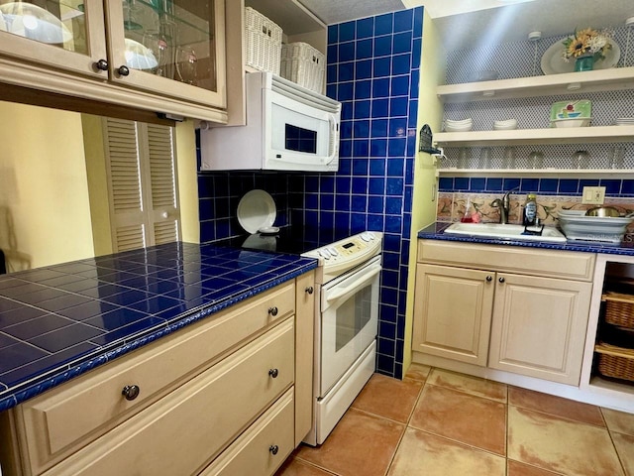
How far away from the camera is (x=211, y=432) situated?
1033mm

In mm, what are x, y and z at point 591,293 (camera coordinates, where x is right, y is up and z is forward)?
(1369, -274, 1836)

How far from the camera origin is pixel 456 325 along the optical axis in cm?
215

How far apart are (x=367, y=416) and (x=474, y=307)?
0.84 meters

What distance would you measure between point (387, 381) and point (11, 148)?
2.05 metres

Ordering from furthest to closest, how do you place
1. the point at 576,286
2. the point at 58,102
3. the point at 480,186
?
the point at 480,186 → the point at 576,286 → the point at 58,102

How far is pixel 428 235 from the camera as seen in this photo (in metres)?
2.10

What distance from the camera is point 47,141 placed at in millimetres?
1182

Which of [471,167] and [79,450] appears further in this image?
[471,167]

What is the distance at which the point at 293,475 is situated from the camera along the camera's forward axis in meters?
1.50

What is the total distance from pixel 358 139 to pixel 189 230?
106 cm

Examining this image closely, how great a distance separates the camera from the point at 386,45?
196 centimetres

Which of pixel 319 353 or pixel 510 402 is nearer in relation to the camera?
pixel 319 353

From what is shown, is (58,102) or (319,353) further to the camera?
(319,353)

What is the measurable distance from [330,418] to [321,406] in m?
0.15

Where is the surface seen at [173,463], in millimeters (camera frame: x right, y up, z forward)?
(-357, -562, 919)

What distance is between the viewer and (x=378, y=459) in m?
1.58

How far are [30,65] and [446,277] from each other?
2005 mm

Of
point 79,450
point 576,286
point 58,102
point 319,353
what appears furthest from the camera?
point 576,286

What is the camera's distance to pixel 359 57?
204 cm

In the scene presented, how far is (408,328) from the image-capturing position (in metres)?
2.22

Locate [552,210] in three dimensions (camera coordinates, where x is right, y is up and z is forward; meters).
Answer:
(1.48, 0.17, 2.32)

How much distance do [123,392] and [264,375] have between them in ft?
1.79
